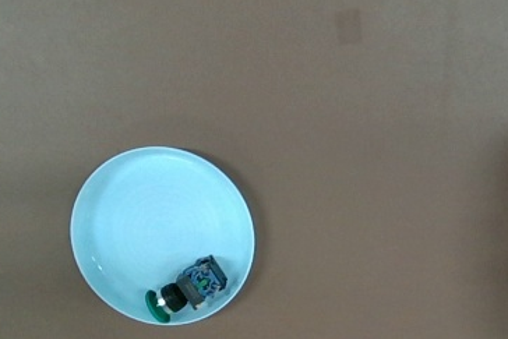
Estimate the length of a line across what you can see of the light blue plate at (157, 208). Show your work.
Physical size: about 18.3 cm
Edges: (100, 297), (224, 174)
Size in the image = sqrt((224 - 100)^2 + (297 - 174)^2) = 175 px
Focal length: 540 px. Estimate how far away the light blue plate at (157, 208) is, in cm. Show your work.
Distance = focal length * physical size / size in the image = 540 * 18.3 / 175 = 56.5 cm
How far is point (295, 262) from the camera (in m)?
0.559
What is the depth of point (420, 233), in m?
0.548
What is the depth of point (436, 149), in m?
0.527
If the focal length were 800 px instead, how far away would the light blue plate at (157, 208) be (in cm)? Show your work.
Distance = focal length * physical size / size in the image = 800 * 18.3 / 175 = 83.7 cm
